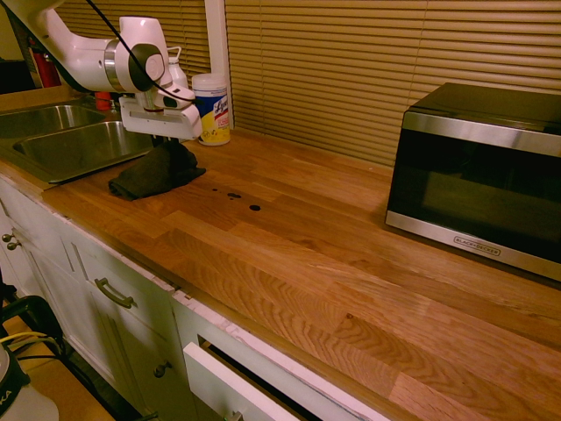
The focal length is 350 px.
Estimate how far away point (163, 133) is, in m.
0.81
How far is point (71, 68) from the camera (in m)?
0.63
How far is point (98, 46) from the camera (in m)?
0.62
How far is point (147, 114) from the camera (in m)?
0.80
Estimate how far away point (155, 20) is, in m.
0.69
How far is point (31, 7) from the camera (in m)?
0.48
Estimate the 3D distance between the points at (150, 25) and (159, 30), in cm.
2.4
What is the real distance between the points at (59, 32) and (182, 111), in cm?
24.9
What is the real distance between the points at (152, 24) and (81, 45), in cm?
13.7
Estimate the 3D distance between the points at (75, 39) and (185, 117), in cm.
23.4
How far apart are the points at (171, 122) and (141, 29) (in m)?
0.20
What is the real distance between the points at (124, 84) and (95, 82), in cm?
5.8
